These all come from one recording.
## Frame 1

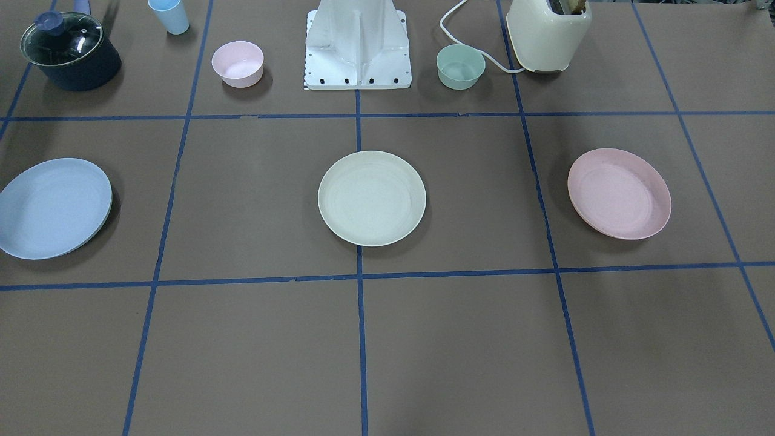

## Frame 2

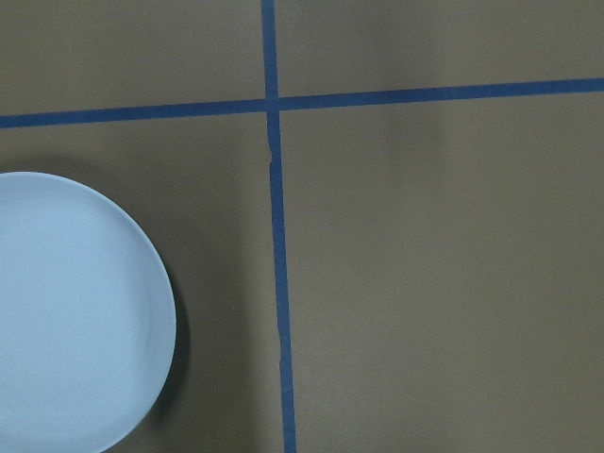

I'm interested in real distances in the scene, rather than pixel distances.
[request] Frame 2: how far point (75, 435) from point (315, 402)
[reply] 196 mm
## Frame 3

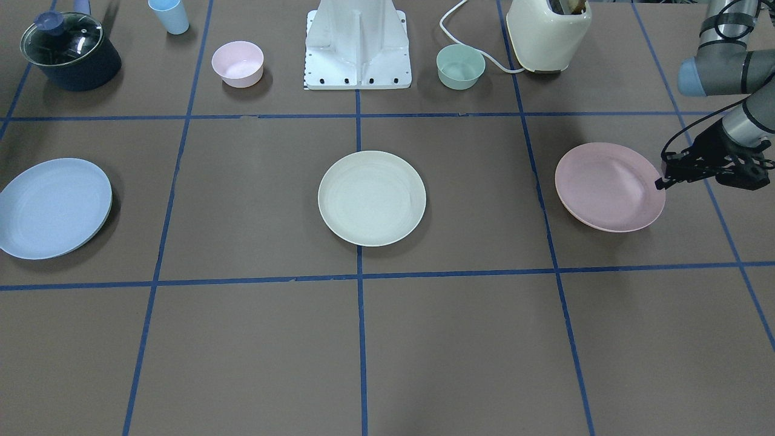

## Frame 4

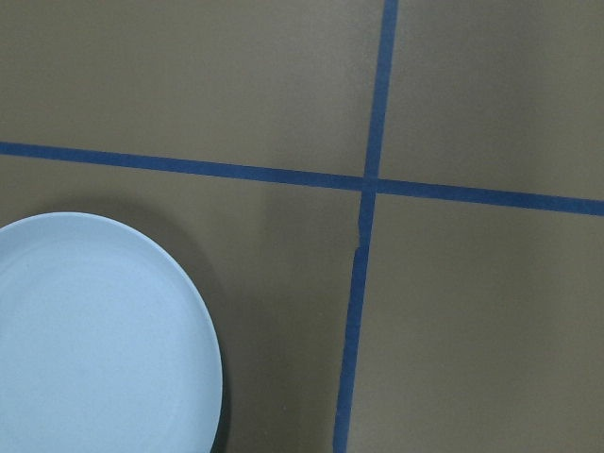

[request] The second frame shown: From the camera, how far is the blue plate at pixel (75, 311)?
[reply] 357 mm
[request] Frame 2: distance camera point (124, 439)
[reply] 365 mm
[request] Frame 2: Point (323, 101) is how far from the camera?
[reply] 340 mm
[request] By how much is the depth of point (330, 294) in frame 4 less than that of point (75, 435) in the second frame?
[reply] 49 mm
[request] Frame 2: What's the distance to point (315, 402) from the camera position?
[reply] 356 mm
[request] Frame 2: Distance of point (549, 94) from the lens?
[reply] 333 mm
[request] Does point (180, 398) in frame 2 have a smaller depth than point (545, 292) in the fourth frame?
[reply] no
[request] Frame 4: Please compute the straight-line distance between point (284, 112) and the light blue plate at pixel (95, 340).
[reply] 216 mm
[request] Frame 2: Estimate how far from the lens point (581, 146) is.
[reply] 335 mm
